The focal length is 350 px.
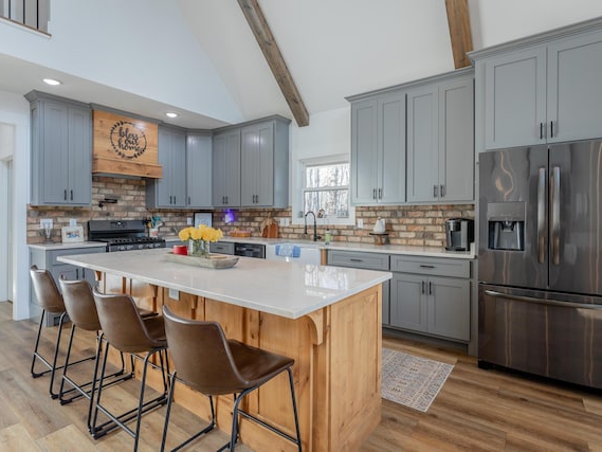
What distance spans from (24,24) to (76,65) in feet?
1.56

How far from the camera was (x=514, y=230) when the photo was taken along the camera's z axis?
8.79 ft

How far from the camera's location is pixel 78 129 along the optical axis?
4.38 meters

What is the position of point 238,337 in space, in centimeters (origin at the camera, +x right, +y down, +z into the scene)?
(-35, 62, 195)

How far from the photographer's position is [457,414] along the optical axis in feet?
7.21

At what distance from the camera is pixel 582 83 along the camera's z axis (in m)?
2.44

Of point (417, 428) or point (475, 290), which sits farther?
point (475, 290)

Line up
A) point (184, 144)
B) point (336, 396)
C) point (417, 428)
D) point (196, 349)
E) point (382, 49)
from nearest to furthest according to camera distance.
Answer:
point (196, 349) → point (336, 396) → point (417, 428) → point (382, 49) → point (184, 144)

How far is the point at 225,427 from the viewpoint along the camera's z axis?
80.0 inches

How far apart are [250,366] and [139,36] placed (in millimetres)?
4201

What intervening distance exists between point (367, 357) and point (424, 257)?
159 centimetres

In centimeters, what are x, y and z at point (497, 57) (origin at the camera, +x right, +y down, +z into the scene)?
(161, -138, 279)

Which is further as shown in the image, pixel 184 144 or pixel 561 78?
pixel 184 144

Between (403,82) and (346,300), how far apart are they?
3.09 metres

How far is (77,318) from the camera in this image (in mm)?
2161

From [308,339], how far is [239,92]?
14.6ft

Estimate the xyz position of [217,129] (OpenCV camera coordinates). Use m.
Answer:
(-1.36, -1.57, 5.68)

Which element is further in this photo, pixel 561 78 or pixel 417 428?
pixel 561 78

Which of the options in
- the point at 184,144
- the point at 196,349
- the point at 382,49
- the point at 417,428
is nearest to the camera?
the point at 196,349

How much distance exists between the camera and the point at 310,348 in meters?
1.64

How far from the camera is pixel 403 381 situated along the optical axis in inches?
104

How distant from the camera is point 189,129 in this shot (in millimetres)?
5621

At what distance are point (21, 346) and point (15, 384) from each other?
3.12ft
